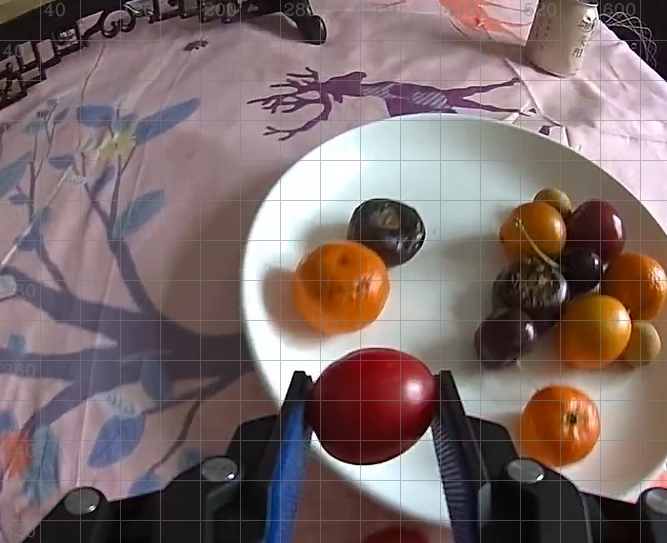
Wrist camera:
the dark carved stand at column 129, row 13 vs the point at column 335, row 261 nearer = The point at column 335, row 261
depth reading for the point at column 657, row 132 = 344 mm
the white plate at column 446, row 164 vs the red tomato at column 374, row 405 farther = The white plate
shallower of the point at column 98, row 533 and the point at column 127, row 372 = The point at column 98, row 533
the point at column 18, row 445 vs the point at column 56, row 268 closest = The point at column 18, row 445
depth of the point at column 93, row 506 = 64 mm
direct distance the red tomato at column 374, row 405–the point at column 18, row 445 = 203 mm
